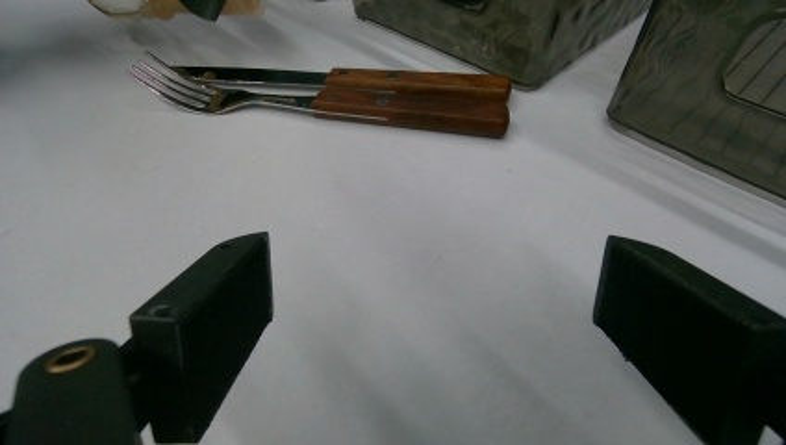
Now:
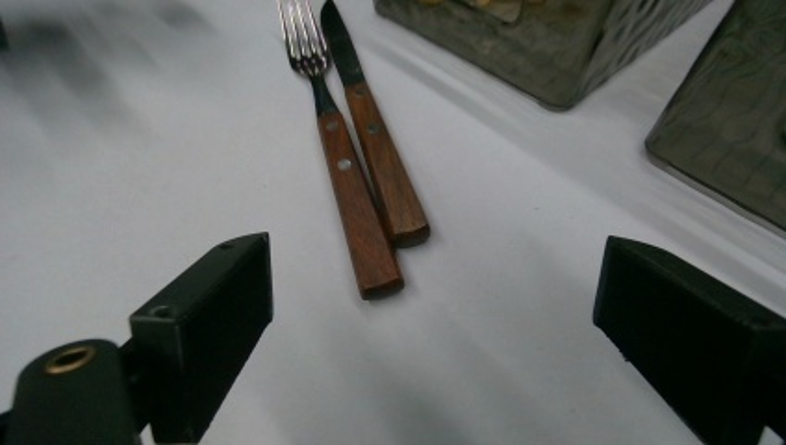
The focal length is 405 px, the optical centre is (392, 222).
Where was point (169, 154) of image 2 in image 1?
[163, 142]
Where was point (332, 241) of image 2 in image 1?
[320, 208]
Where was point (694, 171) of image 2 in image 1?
[652, 132]
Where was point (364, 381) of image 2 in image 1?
[353, 325]
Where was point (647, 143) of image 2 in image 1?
[609, 112]
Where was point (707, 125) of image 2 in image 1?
[658, 86]
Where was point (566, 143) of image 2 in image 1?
[536, 117]
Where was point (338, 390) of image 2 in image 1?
[328, 334]
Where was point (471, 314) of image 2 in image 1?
[453, 262]
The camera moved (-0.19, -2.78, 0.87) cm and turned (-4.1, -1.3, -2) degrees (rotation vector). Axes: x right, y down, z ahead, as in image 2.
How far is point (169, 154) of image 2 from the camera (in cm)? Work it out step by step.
Match in image 1: (163, 142)
Lens distortion: small
Corrected for the turn = (163, 142) rotated by (4.1, 1.3, 2) degrees = (175, 105)
Disparity in y = 105 - 154 = -49 px
Pixels from centre = 105 - 222 = -117 px
Depth = (focal length * move down - pixels from centre * move ahead) / disparity = (405 * (-2.78) - (-117) * 0.87) / (-49) = (-1125.9 - (-101.79)) / (-49) = -1024.11 / (-49) = 20.9 cm
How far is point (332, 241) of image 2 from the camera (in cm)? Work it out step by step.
Match in image 1: (320, 208)
Lens distortion: small
Corrected for the turn = (320, 208) rotated by (4.1, 1.3, 2) degrees = (330, 177)
Disparity in y = 177 - 241 = -64 px
Pixels from centre = 177 - 222 = -45 px
Depth = (focal length * move down - pixels from centre * move ahead) / disparity = (405 * (-2.78) - (-45) * 0.87) / (-64) = (-1125.9 - (-39.15)) / (-64) = -1086.75 / (-64) = 17.0 cm
